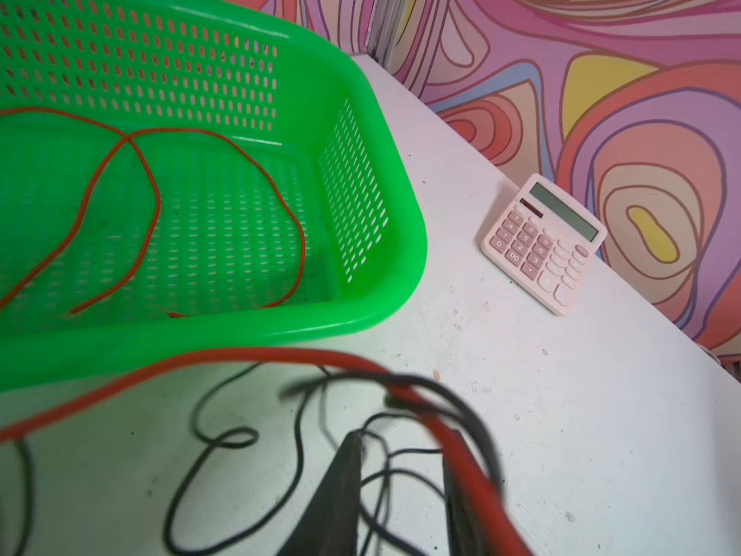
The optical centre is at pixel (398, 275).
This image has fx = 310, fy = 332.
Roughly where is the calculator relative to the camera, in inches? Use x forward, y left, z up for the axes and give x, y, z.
(14.5, -6.6, 1.4)
